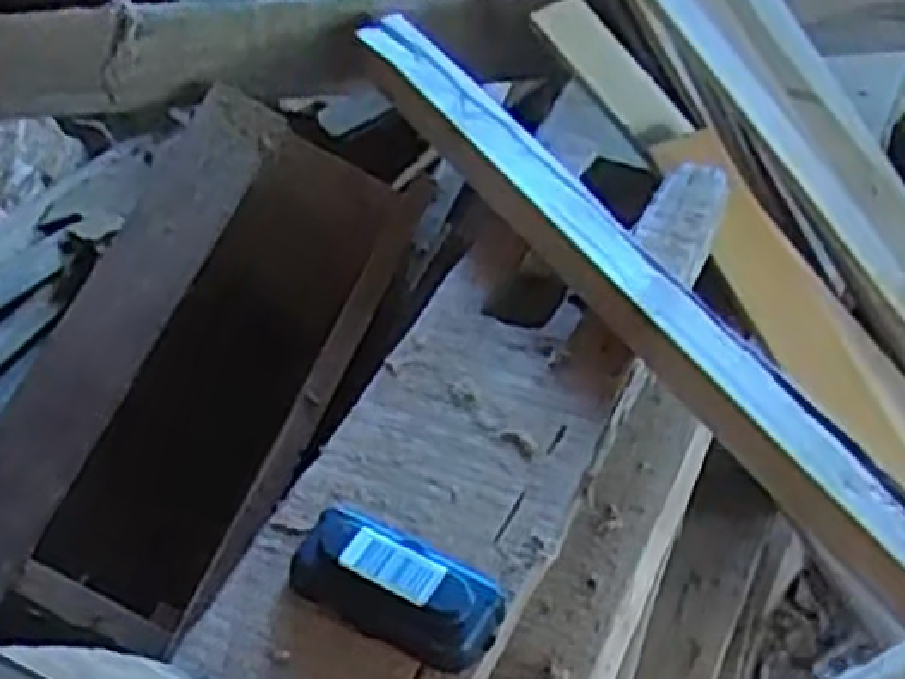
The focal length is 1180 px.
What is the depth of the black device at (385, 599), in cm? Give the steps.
Edge pixels: (302, 539), (494, 641)
Physical span ≈ 10.9 cm
Apparent span = √((494 - 302)² + (641 - 539)²) = 217 px
Depth = focal length · physical span / apparent span = 1180 · 10.9 / 217 = 59.3 cm
